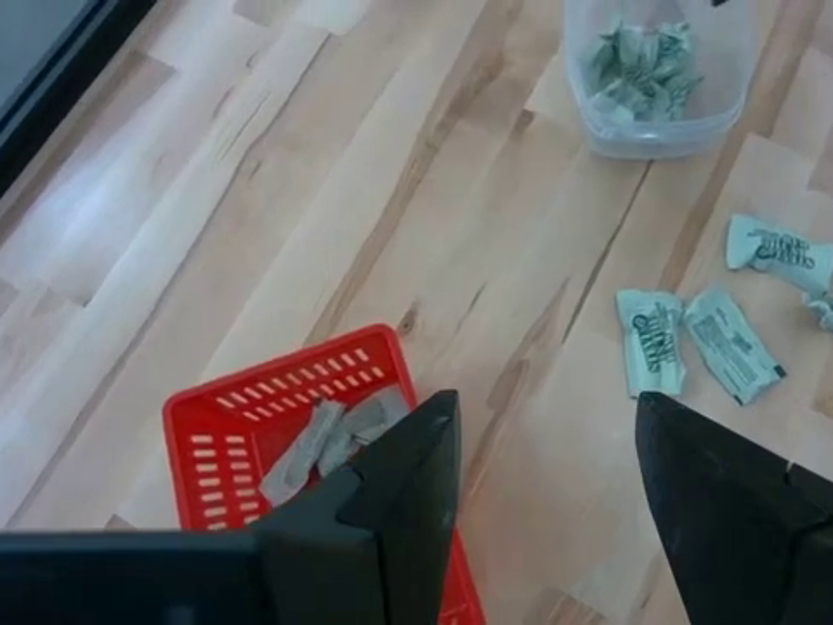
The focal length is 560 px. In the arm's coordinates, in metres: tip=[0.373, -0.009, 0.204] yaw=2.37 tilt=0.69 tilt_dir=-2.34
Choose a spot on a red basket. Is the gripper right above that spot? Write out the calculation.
Red basket: at (278, 433)
Spot straight below the gripper: (518, 478)
Gap right in the picture ≈ -0.130 m
Gap up in the picture ≈ 0.023 m
Picture right, in the arm's axes = (cos(yaw), sin(yaw)) = (cos(2.37), sin(2.37)) = (-0.717, 0.697)
Picture up, in the arm's axes = (-sin(yaw), cos(yaw)) = (-0.697, -0.717)
Move = gap right × picture right + gap up × picture up = -0.130 × (-0.717, 0.697) + 0.023 × (-0.697, -0.717) = (0.077, -0.107) m
Target = tip + move = (0.373, -0.009) + (0.077, -0.107) = (0.450, -0.116) m
Distance to move = √(0.077² + (-0.107)²) = 0.132 m
Lined up (within 0.02 m)? 0.132 ≥ 0.02, so no
